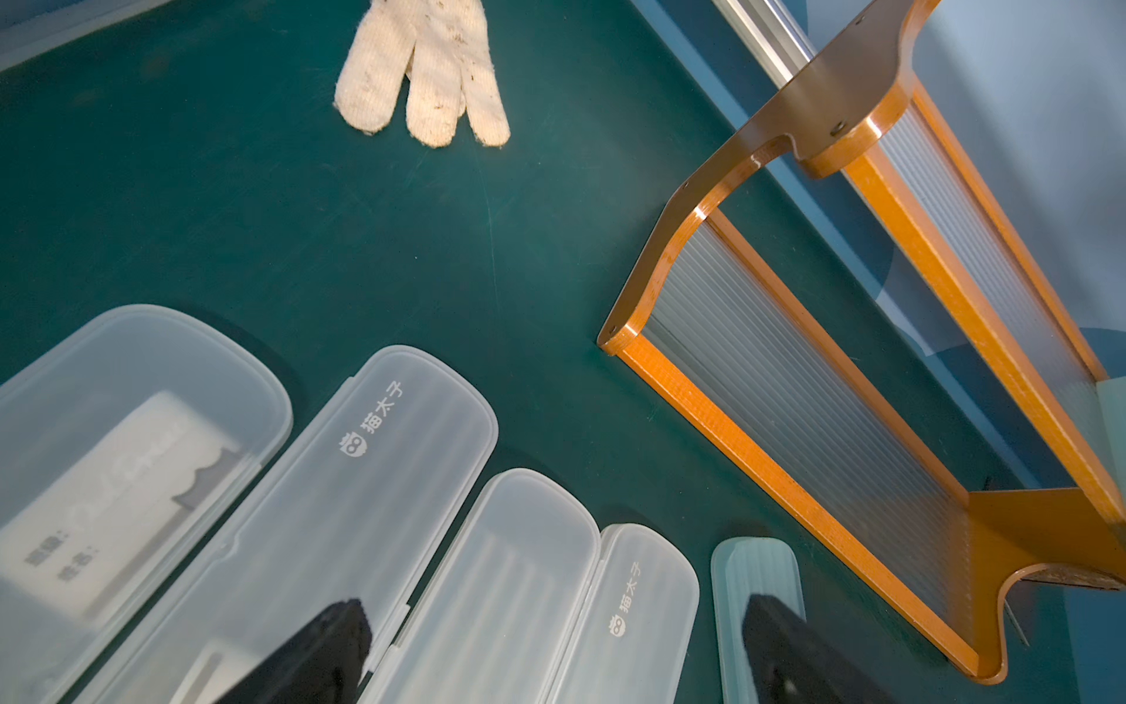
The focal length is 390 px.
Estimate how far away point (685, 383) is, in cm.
27.0
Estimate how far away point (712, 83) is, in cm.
41.7
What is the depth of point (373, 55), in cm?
23.4
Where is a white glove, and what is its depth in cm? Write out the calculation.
Position in the image: (424, 40)
Edge pixels: (340, 73), (494, 73)
Size in the image = 494 - 340 = 154 px
Real size ≈ 9.9 cm
Distance from the camera = focal length * real size / size in the image = 390 * 9.9 / 154 = 25.1 cm
